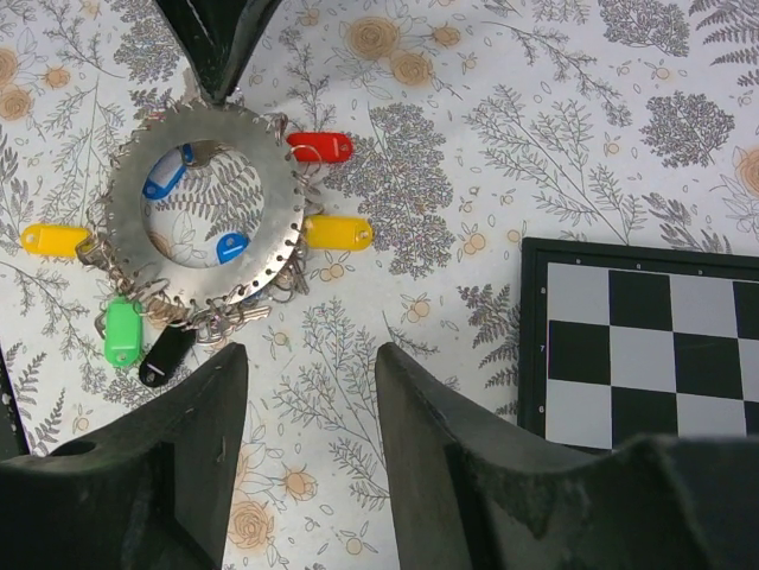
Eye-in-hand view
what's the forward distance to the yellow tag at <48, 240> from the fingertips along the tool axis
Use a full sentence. In the gripper's forward direction, the gap from the tips to the yellow tag at <48, 240> measures 17.4 cm.
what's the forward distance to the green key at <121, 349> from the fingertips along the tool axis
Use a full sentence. In the gripper's forward direction, the gap from the tips to the green key at <121, 349> measures 10.3 cm.
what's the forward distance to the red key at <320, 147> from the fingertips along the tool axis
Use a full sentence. In the gripper's forward direction, the gap from the tips to the red key at <320, 147> measures 22.2 cm.
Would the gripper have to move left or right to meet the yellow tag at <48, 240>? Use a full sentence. The side of the gripper that the yellow tag at <48, 240> is on is the left.
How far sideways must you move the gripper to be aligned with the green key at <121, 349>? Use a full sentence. The lateral offset of the green key at <121, 349> from the gripper fingertips is 12.4 cm left.
